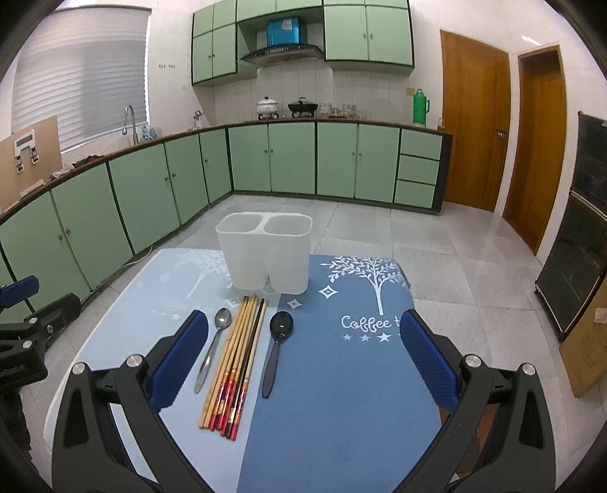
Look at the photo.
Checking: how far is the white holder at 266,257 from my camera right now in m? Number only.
0.36

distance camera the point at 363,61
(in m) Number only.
1.48

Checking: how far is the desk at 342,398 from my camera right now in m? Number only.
0.24

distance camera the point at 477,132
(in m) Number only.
1.77

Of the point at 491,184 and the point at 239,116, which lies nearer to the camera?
point at 491,184

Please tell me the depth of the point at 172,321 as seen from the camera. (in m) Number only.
0.34

